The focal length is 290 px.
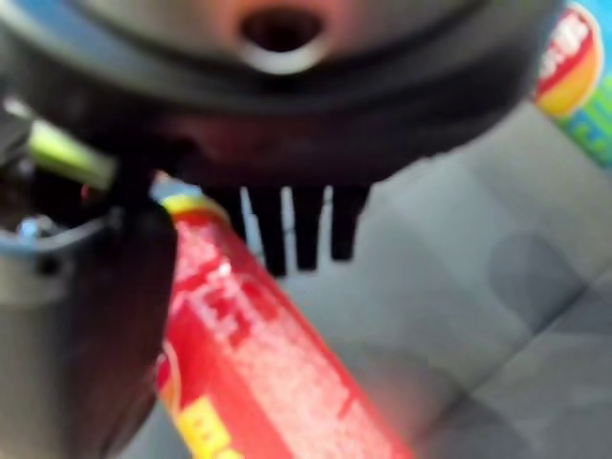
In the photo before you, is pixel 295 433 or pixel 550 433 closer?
pixel 295 433

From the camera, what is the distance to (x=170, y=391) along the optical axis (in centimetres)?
9.8

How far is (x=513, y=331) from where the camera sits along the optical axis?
254 mm

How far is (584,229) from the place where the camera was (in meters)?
0.270

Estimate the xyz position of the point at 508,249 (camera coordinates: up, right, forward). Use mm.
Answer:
(-9, 191, 271)

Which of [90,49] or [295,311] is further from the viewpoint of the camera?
[295,311]

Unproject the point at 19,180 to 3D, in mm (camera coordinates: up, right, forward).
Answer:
(13, -62, 62)

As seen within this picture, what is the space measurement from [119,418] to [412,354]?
9.23 inches

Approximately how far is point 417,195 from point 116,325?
0.280m

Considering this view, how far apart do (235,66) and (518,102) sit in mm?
54

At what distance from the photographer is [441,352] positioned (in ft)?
0.833

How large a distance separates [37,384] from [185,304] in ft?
0.132

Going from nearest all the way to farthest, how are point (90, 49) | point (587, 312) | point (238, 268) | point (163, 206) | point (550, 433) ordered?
point (90, 49) < point (163, 206) < point (238, 268) < point (550, 433) < point (587, 312)

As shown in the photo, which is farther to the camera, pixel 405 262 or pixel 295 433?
pixel 405 262

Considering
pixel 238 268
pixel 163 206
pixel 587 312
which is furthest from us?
pixel 587 312

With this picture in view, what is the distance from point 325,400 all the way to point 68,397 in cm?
6.9

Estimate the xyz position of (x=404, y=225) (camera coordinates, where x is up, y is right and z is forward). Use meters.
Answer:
(0.014, 0.098, 0.284)

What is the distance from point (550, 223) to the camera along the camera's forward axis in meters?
0.274

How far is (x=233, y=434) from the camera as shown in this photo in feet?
0.304

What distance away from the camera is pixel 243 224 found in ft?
0.427

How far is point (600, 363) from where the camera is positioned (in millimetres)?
182

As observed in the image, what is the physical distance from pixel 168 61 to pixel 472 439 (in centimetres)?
28.2

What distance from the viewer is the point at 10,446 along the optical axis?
0.226ft
